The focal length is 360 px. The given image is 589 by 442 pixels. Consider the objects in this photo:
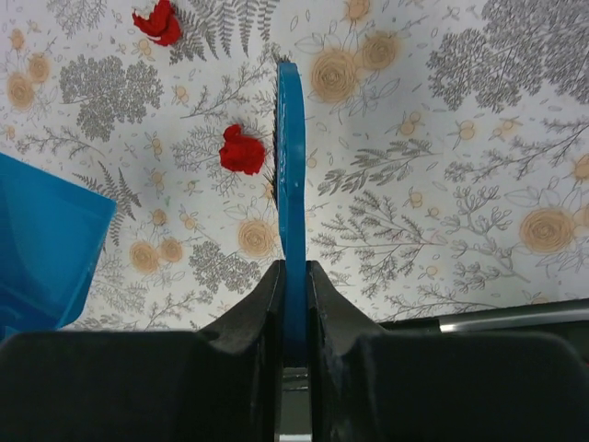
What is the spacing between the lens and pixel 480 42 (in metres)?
0.276

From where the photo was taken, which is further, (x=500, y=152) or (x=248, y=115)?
(x=248, y=115)

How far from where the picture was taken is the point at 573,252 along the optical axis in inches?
11.54

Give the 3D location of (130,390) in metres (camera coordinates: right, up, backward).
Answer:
(-0.014, -0.014, -0.031)

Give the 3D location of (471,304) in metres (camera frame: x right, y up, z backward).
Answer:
(0.158, -0.072, -0.327)

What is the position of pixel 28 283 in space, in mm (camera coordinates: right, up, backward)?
(-207, -45, -274)

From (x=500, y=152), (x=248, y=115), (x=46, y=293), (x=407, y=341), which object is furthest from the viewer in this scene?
(x=248, y=115)

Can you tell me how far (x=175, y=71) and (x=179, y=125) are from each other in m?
0.052

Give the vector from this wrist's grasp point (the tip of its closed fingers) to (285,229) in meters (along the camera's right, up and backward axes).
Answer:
(-0.003, 0.017, -0.001)

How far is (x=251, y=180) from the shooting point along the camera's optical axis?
358mm

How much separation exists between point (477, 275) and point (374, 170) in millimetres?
131

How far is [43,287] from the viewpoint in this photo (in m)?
0.270

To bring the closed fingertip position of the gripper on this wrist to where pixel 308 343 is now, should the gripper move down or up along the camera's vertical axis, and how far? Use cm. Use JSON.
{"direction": "down", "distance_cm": 1.8}

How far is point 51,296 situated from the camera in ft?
0.876

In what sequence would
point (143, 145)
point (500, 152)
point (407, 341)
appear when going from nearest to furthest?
1. point (407, 341)
2. point (500, 152)
3. point (143, 145)

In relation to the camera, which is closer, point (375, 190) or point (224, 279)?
point (375, 190)

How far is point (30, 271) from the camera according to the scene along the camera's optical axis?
0.273 metres

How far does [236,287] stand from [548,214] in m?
0.299

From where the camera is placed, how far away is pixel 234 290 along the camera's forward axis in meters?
0.395

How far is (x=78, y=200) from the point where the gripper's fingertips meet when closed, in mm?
189

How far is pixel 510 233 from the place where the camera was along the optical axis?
303mm

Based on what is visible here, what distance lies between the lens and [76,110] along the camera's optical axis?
396mm

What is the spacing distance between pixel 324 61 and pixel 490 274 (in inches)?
9.32

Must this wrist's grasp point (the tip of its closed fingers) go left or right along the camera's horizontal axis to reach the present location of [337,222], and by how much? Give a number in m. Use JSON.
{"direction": "right", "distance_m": 0.039}

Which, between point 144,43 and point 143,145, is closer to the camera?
point 144,43

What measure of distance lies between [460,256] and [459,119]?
0.387 feet
